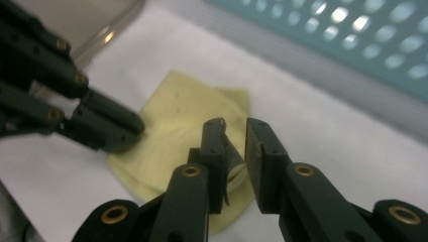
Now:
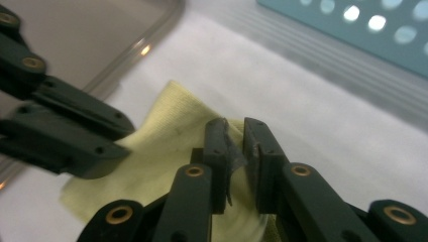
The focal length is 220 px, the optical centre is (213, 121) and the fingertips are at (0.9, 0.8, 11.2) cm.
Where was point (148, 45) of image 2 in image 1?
[112, 33]
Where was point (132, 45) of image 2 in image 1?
[99, 32]
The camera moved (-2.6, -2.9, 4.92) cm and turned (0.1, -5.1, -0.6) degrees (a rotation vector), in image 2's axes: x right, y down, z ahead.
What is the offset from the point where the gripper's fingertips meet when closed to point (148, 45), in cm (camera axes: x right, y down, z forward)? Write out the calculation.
Match in image 1: (112, 33)
Lens distortion: small, but there's too little parallax to triangulate reliably
Estimated depth ≈ 17.2 cm
Right of the camera = (x - centre x) × depth / focal length = (148 - 213) × 17.2 / 220 = -5.1 cm
Down from the camera = (y - centre y) × depth / focal length = (45 - 121) × 17.2 / 220 = -5.9 cm
Offset = (right, down, depth) - fingertips = (-5.1, -5.9, 17.2) - (0.9, 0.8, 11.2) = (-6.0, -6.7, 6.0) cm
Between the fingers? no
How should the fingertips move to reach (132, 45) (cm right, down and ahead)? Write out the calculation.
Match in image 1: (99, 32)
Lens distortion: small, but there's too little parallax to triangulate reliably
Estimated depth ≈ 17.5 cm
Right of the camera = (x - centre x) × depth / focal length = (132 - 213) × 17.5 / 220 = -6.4 cm
Down from the camera = (y - centre y) × depth / focal length = (45 - 121) × 17.5 / 220 = -6.0 cm
Offset = (right, down, depth) - fingertips = (-6.4, -6.0, 17.5) - (0.9, 0.8, 11.2) = (-7.3, -6.8, 6.3) cm
Between the fingers? no
